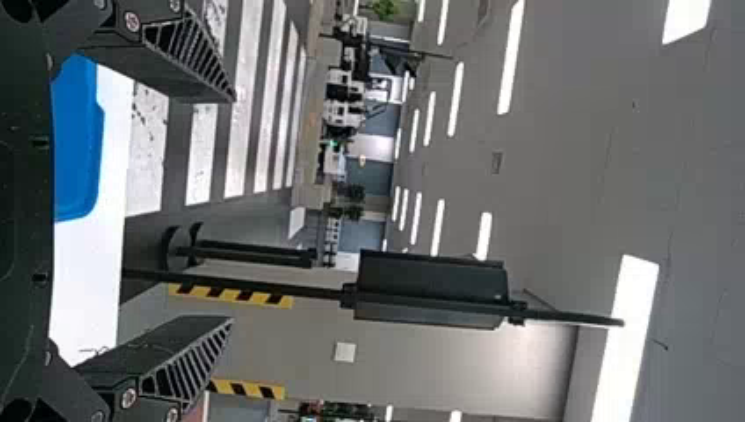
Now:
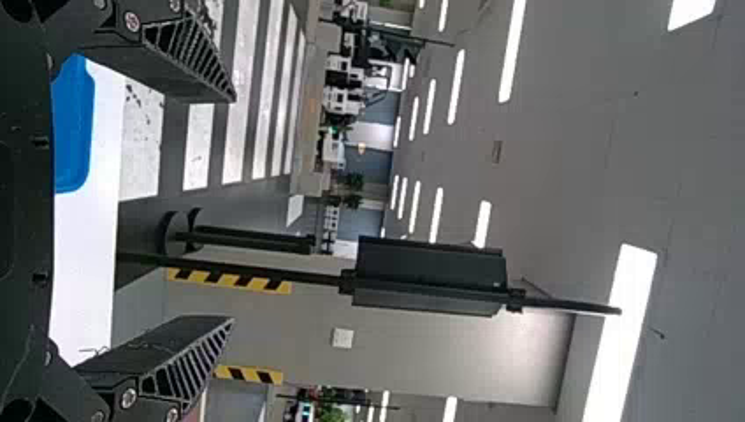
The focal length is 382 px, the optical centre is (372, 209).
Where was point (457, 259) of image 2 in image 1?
[458, 272]
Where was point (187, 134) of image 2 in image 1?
[189, 150]
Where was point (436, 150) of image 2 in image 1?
[437, 161]
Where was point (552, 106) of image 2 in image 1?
[551, 118]
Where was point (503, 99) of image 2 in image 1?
[502, 111]
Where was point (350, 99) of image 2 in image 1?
[351, 112]
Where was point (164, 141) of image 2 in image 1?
[167, 157]
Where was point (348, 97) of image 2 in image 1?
[349, 110]
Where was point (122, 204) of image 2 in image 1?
[126, 220]
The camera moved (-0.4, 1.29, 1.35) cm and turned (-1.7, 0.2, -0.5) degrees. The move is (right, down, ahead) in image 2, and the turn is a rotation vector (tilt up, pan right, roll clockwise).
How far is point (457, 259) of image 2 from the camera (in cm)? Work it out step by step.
In image 1: (458, 272)
Lens distortion: small
With the camera's turn undone = (458, 272) rotated by (1.7, -0.2, 0.5) degrees = (456, 261)
Shift in y = 261 - 259 = 2 px, too small to triangulate
Depth: about 180.0 cm
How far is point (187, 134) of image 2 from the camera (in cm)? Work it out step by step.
In image 1: (189, 150)
Lens distortion: small
With the camera's turn undone = (189, 150) rotated by (1.7, -0.2, 0.5) degrees = (187, 137)
Shift in y = 137 - 134 = 3 px, too small to triangulate
Depth: about 246.9 cm
